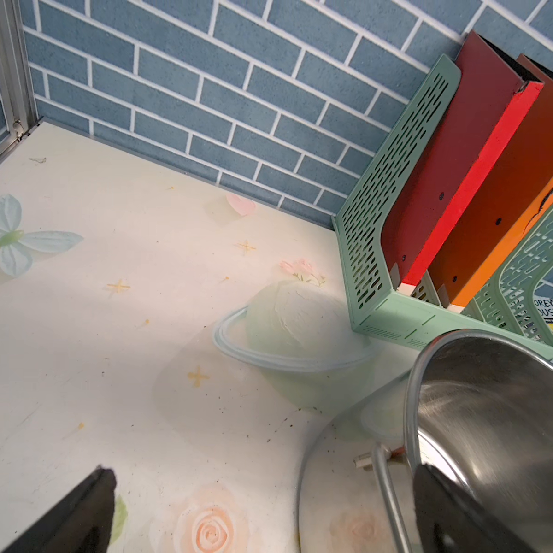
which direction should the robot hand go, and how much, to face the red folder at (x=500, y=87) straight on
Use metres.

Just 0.213 metres right and 0.120 metres up.

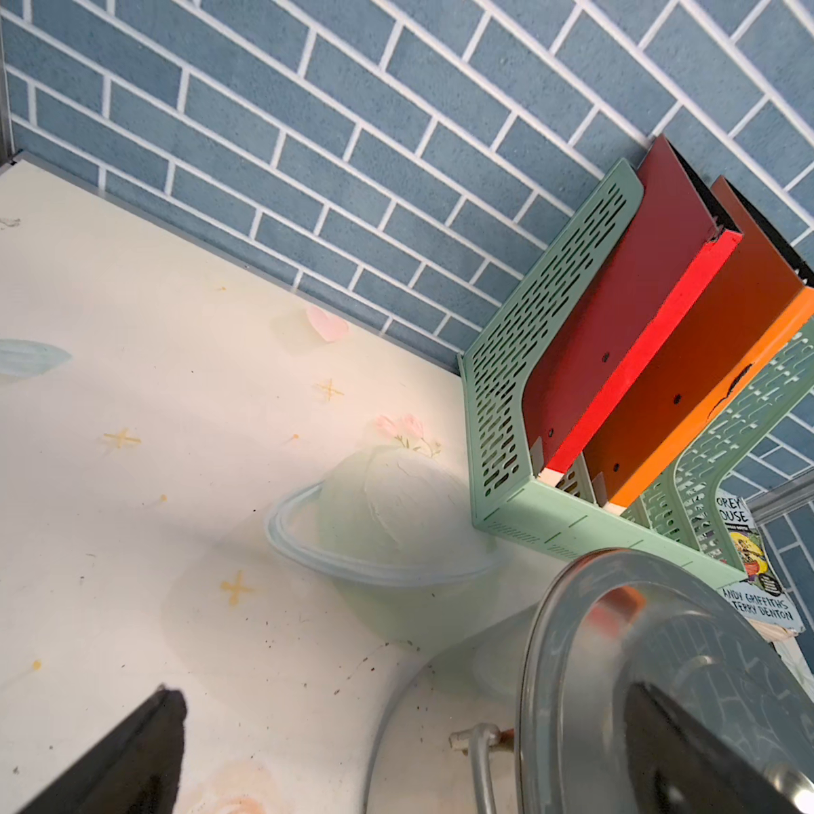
which direction should the robot hand go, and how much, to face the orange folder at (x=760, y=298) straight on
Use metres.

Just 0.254 metres right and 0.024 metres up.

